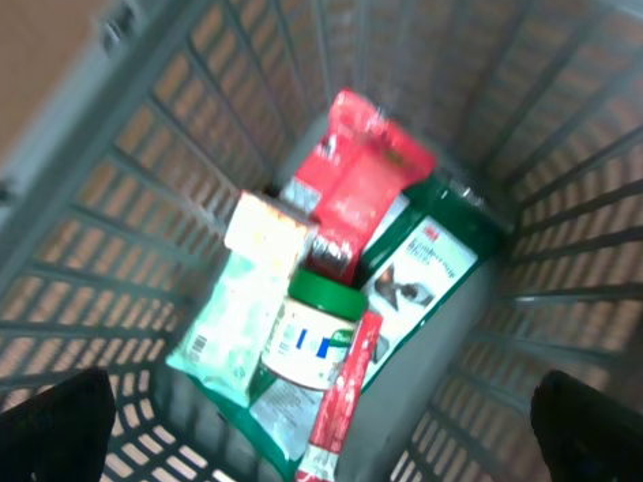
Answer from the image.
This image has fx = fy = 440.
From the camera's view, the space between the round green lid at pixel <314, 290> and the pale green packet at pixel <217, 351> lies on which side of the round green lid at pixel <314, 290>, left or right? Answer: left
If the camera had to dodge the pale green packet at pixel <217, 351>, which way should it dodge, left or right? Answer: right
